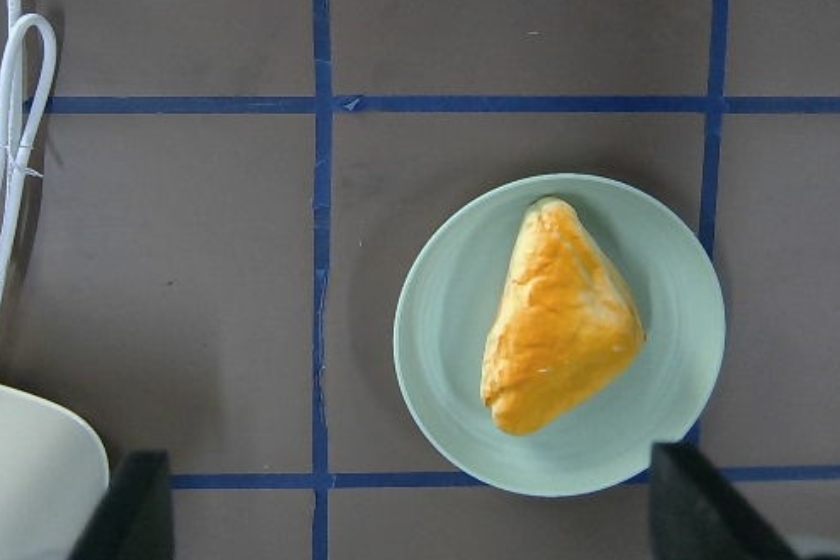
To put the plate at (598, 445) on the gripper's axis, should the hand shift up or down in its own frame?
down
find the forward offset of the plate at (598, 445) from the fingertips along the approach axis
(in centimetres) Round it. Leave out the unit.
31
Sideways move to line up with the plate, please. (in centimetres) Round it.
14 right
